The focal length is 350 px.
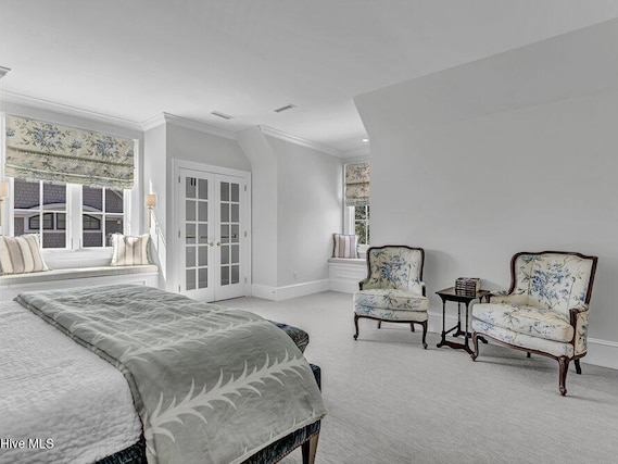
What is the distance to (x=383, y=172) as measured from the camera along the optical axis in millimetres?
4533

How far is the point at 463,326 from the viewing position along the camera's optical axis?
12.8 ft

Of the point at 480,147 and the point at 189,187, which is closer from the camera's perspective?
the point at 480,147

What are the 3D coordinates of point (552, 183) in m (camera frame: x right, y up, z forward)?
(2.33, 0.47, 3.41)

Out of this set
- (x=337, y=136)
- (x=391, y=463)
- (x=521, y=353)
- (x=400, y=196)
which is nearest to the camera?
(x=391, y=463)

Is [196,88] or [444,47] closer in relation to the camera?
[444,47]

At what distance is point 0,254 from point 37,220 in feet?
2.13

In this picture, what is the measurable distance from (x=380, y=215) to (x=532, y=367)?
229 cm

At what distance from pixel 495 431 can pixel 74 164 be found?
5148 mm

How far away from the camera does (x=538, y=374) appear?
9.40 ft

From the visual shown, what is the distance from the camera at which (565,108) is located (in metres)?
3.35

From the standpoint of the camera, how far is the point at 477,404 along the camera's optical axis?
2348mm

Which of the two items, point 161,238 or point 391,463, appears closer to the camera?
point 391,463

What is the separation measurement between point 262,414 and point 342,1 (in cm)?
253

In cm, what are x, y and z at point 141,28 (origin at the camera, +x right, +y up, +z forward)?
(-129, 156, 269)

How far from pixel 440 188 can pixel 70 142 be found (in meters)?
4.64

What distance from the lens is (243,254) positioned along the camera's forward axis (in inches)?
237

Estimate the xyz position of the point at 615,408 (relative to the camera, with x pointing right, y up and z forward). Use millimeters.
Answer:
(2007, -1154, 2346)

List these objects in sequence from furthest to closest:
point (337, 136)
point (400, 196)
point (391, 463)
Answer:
1. point (337, 136)
2. point (400, 196)
3. point (391, 463)

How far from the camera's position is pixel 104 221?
4865mm

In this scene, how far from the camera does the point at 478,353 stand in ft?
10.7

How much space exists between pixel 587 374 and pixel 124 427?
3423mm

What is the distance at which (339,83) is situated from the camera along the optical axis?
12.3ft
